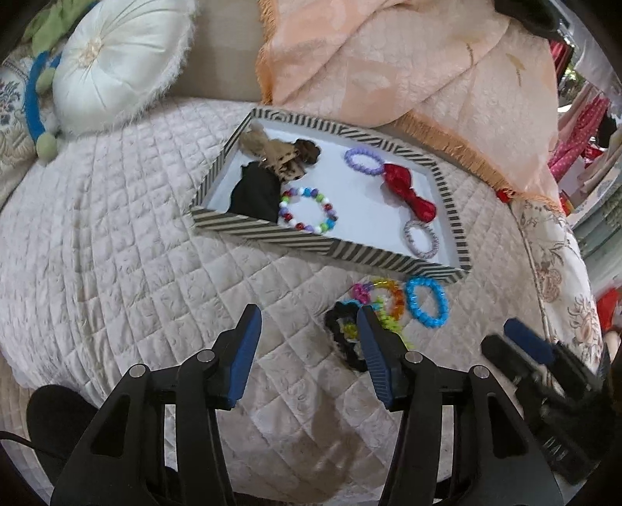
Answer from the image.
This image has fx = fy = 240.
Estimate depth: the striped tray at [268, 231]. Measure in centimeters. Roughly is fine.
22 centimeters.
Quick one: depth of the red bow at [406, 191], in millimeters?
308 millimeters.
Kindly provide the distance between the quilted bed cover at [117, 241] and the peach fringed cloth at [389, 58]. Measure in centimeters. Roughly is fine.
51 centimeters.
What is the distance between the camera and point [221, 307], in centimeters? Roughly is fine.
20 centimeters.
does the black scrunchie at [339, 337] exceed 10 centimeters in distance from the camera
Yes.
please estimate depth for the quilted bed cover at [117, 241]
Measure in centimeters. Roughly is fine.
21 centimeters.
